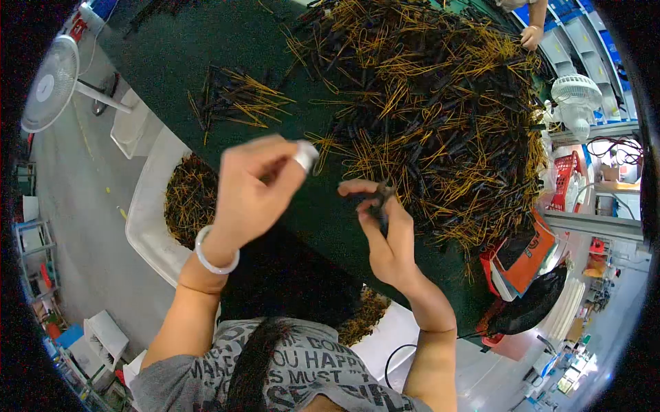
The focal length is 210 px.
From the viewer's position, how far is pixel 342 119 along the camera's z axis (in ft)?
1.10

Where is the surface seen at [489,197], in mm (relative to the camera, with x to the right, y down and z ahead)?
(276, -4, 303)

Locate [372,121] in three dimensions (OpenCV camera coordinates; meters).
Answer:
(0.063, -0.132, 0.335)

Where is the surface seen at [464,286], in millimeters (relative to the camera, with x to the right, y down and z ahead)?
(301, 202, 397)

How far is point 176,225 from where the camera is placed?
33.12 inches

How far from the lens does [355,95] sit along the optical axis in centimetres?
33.8

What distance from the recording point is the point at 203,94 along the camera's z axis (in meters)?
0.30

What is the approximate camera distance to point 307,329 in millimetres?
342

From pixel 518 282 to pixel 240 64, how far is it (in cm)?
91.4

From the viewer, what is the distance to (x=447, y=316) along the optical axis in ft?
0.96

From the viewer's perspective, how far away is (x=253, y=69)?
315mm

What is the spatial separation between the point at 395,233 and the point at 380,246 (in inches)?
0.89

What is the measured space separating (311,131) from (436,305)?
1.147 feet

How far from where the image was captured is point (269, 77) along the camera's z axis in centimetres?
32.1

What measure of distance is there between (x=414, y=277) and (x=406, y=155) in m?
0.19

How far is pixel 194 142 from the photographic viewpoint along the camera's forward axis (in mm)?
307
